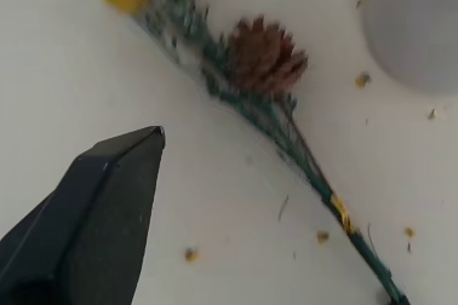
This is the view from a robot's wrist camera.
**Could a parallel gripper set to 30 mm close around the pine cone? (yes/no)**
no

